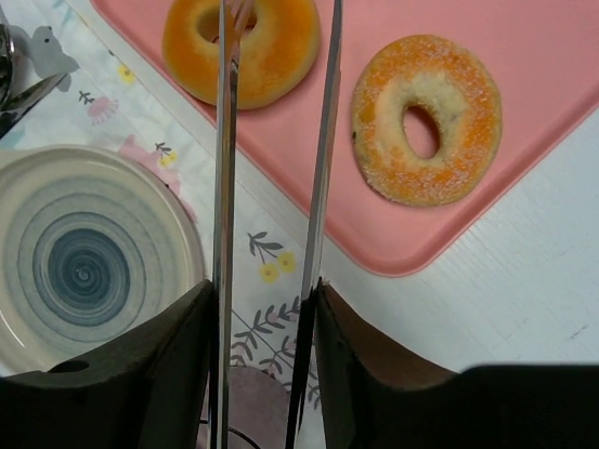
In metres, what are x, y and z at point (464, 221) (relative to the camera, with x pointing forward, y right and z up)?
(0.270, 0.103, 0.002)

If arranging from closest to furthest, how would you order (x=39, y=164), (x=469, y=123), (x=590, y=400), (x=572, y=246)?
(x=590, y=400) < (x=469, y=123) < (x=572, y=246) < (x=39, y=164)

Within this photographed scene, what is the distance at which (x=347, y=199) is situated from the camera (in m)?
0.28

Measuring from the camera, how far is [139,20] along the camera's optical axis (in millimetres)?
292

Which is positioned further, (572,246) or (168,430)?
(572,246)

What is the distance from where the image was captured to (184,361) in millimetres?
97

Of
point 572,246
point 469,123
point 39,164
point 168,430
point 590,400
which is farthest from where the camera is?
point 39,164

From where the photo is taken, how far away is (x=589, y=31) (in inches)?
10.14

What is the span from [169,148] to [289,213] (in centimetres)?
9.7

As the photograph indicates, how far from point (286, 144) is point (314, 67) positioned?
2.06 inches

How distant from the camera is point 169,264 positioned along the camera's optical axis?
0.30m

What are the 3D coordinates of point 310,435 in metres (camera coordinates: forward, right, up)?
(0.302, 0.008, -0.154)

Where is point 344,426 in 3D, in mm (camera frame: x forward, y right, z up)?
(77, 8, -38)

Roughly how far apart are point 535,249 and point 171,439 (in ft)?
0.86

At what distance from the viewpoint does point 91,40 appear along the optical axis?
0.984ft

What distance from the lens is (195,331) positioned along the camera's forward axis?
0.356 feet

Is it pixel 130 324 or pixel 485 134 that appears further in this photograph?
pixel 130 324

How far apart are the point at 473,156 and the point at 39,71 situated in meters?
0.30

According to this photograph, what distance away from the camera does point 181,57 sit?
255 mm

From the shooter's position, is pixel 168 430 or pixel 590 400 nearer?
pixel 590 400

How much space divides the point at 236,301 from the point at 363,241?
9.8 cm

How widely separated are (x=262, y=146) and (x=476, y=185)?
0.14 m

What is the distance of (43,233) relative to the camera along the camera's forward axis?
0.31m
